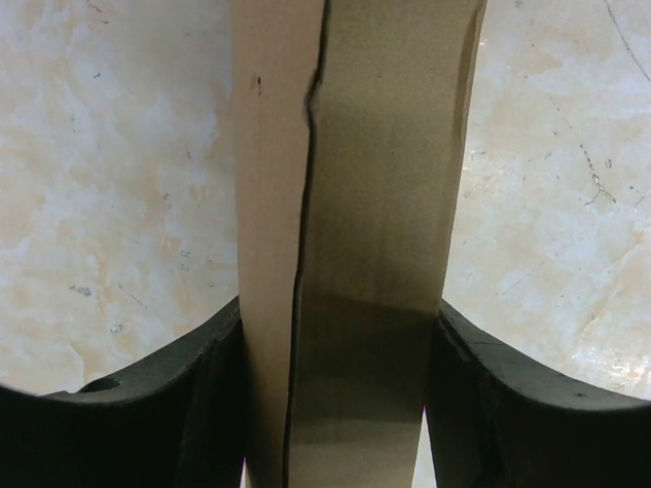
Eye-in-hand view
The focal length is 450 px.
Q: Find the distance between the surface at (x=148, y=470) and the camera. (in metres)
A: 0.063
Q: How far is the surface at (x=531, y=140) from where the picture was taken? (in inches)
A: 7.3
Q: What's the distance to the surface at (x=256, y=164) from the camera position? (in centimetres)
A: 9.8
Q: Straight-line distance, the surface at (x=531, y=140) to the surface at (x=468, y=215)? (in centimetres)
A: 4.1
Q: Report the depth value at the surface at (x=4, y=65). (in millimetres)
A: 185
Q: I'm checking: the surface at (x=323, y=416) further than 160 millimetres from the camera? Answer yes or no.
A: no
